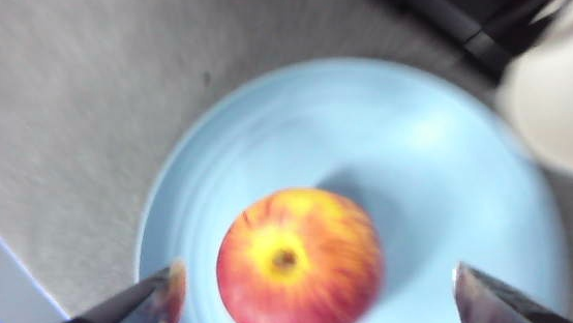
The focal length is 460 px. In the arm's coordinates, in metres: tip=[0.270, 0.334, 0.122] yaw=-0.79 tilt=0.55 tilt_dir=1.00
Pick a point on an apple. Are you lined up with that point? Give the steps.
Apple: at (298, 264)
Going straight down, the gripper lands at: (335, 272)
Error right in the image ~ -0.016 m
Error up in the image ~ 0.003 m
Image right, in the arm's axes = (cos(yaw), sin(yaw)) = (cos(-0.79), sin(-0.79)) = (0.704, -0.710)
Image up, in the arm's axes = (-sin(yaw), cos(yaw)) = (0.710, 0.704)
Move = error right * image right + error up * image up = -0.016 * (0.704, -0.710) + 0.003 * (0.710, 0.704) = (-0.009, 0.013) m
Goal = tip + move = (0.270, 0.334) + (-0.009, 0.013) = (0.261, 0.347) m
Distance to move = sqrt((-0.009)**2 + 0.013**2) = 0.016 m
Lined up (within 0.02 m)? 0.016 < 0.02, so yes
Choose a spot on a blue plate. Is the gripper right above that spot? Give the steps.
Blue plate: at (448, 176)
Going straight down, the gripper lands at: (335, 272)
Error right in the image ~ 0.051 m
Error up in the image ~ 0.047 m
Image right, in the arm's axes = (cos(yaw), sin(yaw)) = (cos(-0.79), sin(-0.79)) = (0.704, -0.710)
Image up, in the arm's axes = (-sin(yaw), cos(yaw)) = (0.710, 0.704)
Move = error right * image right + error up * image up = 0.051 * (0.704, -0.710) + 0.047 * (0.710, 0.704) = (0.069, -0.003) m
Goal = tip + move = (0.270, 0.334) + (0.069, -0.003) = (0.339, 0.331) m
Distance to move = sqrt(0.069**2 + (-0.003)**2) = 0.069 m
Lined up (within 0.02 m)? 0.069 >= 0.02, so no
